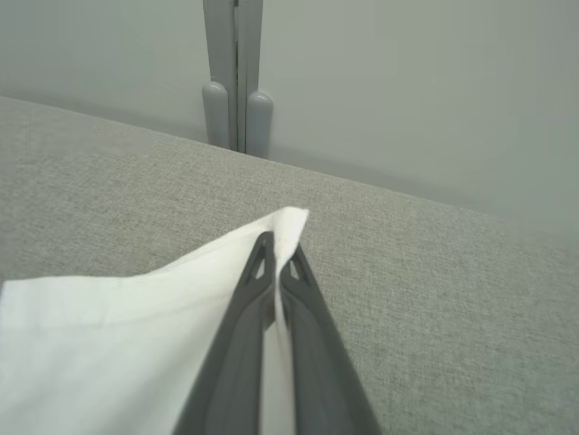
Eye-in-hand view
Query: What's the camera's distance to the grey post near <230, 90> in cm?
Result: 45.7 centimetres
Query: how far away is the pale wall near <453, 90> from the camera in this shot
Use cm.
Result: 39.8 centimetres
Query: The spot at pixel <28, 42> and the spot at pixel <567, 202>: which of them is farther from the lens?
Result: the spot at pixel <567, 202>
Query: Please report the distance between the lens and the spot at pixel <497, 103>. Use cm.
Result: 40.1 centimetres
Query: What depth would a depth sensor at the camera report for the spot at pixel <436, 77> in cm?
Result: 38.8 centimetres
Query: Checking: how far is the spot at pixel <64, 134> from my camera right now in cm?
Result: 19.8 centimetres
